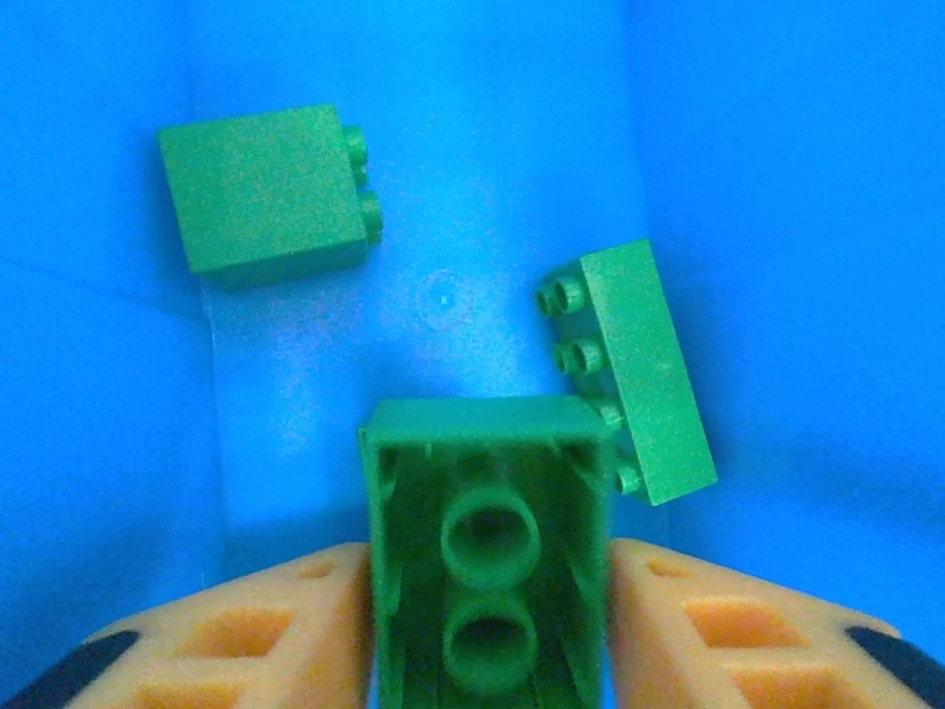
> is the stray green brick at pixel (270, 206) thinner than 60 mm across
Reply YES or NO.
YES
